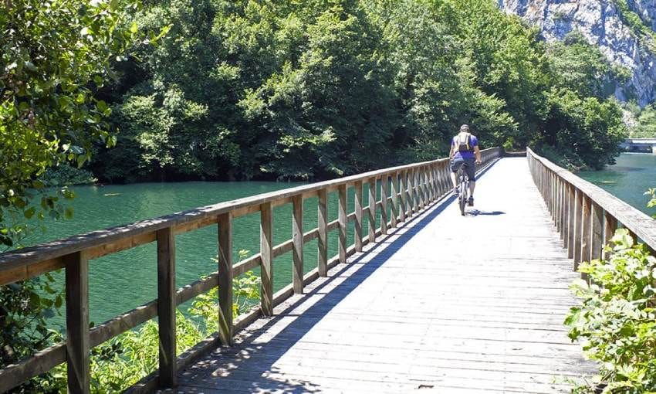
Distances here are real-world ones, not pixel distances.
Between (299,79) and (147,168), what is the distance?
34.4 ft

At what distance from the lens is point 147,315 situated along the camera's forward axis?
4.39 metres

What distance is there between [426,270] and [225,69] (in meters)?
38.4

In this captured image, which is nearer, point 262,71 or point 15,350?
point 15,350

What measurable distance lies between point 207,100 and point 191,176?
4885mm

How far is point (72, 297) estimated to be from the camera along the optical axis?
3.65 metres

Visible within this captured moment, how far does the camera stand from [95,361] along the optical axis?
6.26 meters

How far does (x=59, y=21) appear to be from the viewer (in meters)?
4.32

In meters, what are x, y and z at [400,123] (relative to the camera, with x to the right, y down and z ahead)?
(4.83, -4.83, 51.19)

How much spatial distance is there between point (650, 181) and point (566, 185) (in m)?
56.6

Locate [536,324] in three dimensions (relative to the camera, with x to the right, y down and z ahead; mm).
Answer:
(1660, 1015, 6145)

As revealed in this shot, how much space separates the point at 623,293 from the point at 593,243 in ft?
10.0

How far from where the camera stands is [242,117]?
1841 inches

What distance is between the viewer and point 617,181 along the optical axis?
61781 millimetres

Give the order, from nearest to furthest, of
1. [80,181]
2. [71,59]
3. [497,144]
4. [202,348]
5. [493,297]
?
[71,59], [202,348], [493,297], [80,181], [497,144]

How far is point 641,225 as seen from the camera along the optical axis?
156 inches

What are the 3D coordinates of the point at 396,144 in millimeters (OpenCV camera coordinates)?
(4761, -3685, 53875)

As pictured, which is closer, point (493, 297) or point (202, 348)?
point (202, 348)

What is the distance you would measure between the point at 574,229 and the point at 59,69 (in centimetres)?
648

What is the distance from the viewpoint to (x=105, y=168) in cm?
4472

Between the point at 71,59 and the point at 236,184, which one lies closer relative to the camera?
the point at 71,59

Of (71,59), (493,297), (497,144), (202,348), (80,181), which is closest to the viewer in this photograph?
(71,59)

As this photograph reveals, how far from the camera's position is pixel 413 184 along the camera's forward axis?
1597 centimetres
